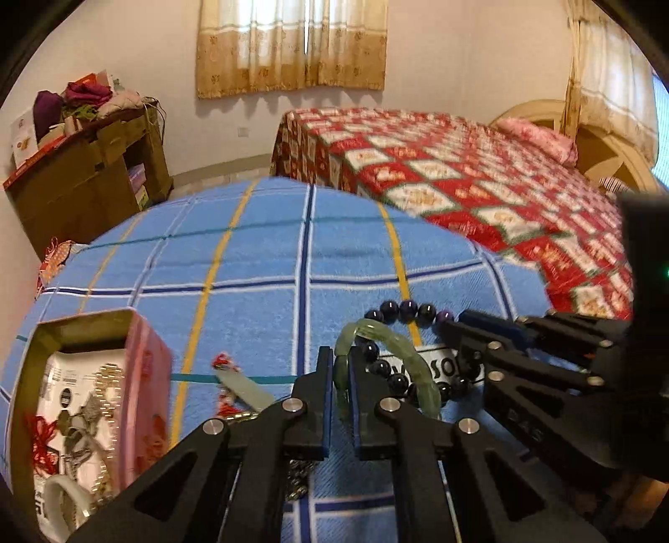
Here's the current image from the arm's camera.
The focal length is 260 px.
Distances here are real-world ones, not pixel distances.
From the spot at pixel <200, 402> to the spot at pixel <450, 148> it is 75 cm.
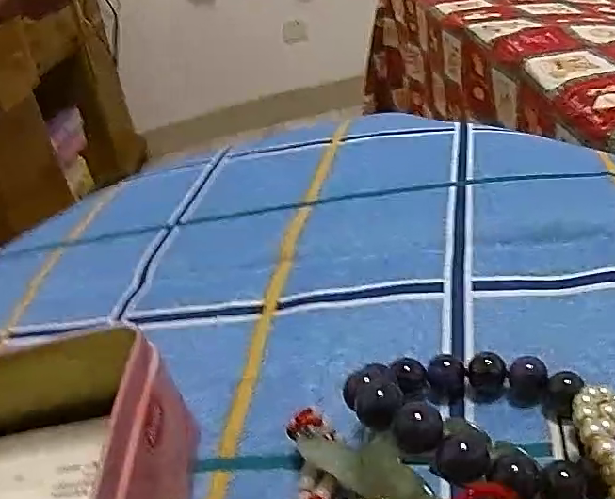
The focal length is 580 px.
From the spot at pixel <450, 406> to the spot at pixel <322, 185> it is 17 cm.
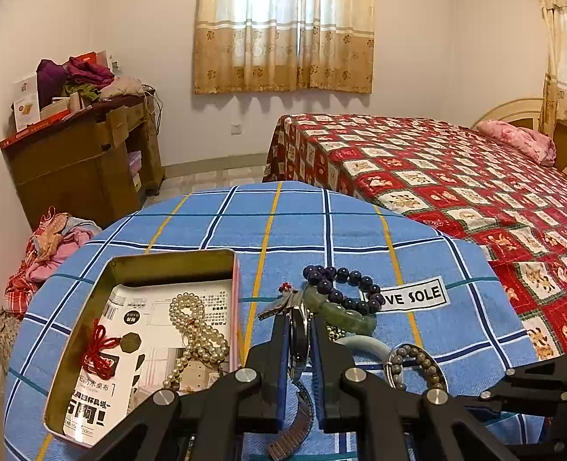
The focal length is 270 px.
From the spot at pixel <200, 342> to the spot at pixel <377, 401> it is 19 cm.
